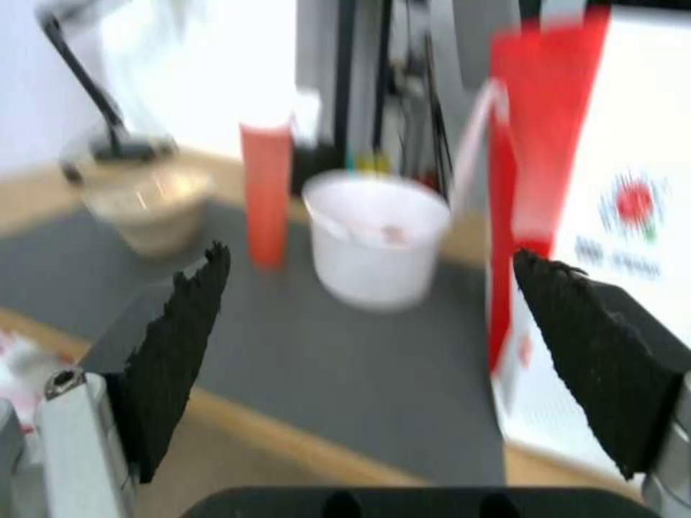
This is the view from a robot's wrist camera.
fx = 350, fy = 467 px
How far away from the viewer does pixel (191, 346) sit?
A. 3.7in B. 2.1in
A. 3.7in
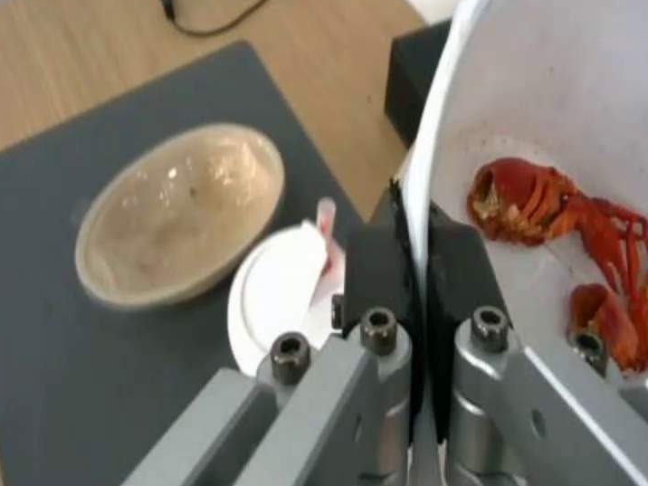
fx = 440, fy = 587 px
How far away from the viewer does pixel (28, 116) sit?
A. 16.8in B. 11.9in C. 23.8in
C. 23.8in
